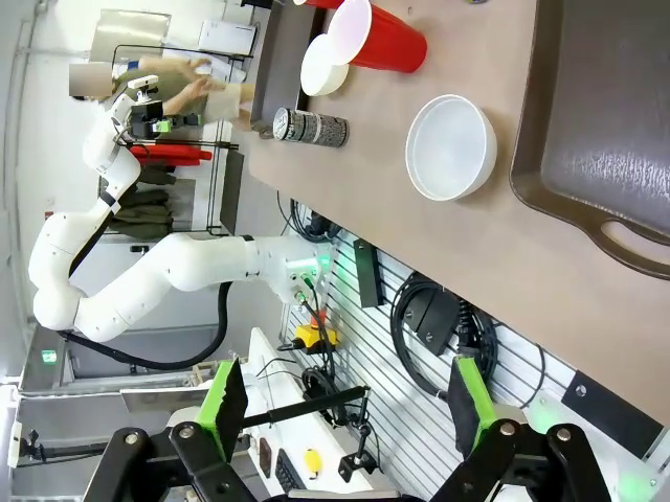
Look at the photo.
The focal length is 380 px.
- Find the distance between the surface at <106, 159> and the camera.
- About 76.7 cm.
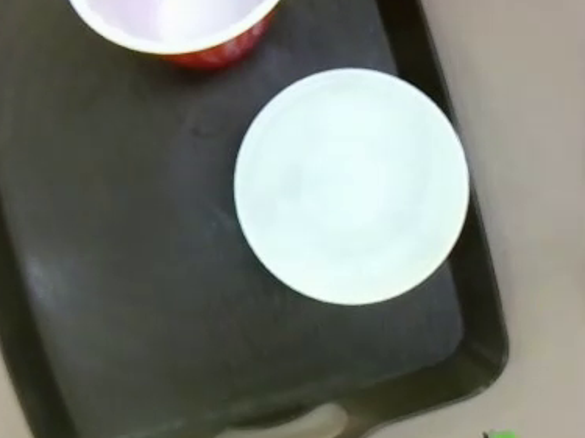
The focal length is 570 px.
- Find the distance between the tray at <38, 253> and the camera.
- About 31.8 cm.
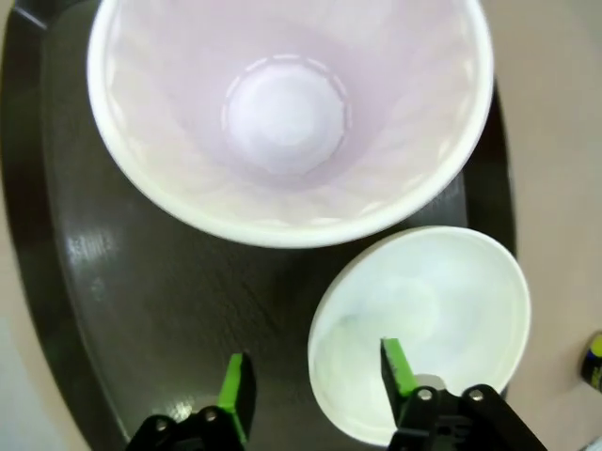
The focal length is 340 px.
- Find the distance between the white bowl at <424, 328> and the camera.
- About 18.0 cm.
